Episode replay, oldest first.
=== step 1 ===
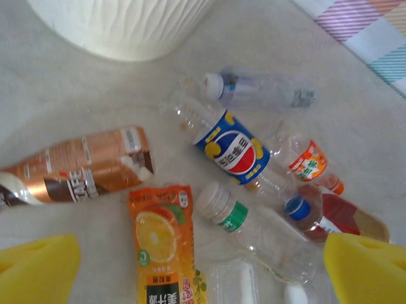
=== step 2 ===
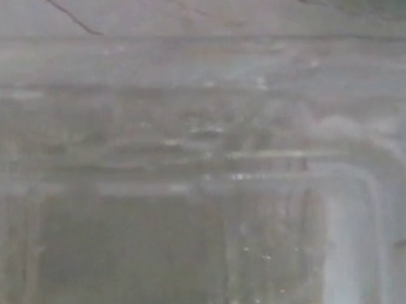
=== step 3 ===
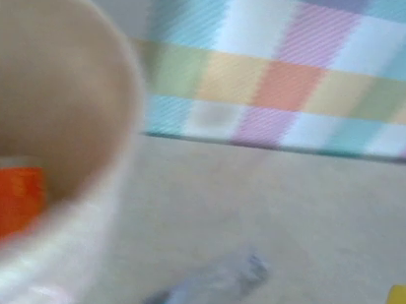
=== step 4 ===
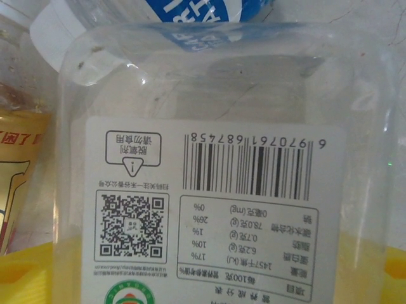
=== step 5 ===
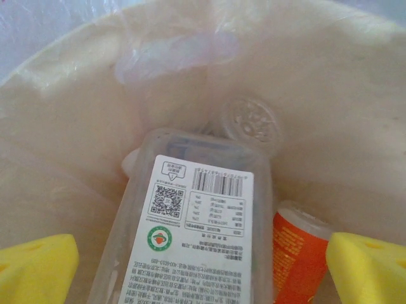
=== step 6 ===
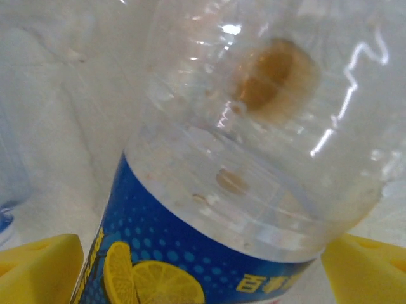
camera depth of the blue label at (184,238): 0.059 meters
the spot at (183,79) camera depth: 0.092 meters
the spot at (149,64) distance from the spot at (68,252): 0.073 meters
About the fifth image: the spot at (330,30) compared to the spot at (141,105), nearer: the spot at (330,30)
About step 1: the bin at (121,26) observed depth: 0.238 meters
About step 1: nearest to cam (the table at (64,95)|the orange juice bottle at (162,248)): the orange juice bottle
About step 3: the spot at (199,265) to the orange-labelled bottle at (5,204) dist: 0.267 meters
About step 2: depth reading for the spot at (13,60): 0.091 meters
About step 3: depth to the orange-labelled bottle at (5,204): 0.299 meters
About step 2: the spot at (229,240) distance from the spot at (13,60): 0.049 meters
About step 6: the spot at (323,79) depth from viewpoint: 0.084 meters
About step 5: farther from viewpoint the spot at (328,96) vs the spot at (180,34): the spot at (328,96)
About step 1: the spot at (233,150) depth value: 0.278 meters
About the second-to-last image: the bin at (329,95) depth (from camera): 0.182 meters
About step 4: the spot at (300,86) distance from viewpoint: 0.103 meters
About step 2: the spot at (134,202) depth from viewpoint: 0.096 meters
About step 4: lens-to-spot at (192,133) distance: 0.060 meters
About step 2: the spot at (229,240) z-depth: 0.100 meters
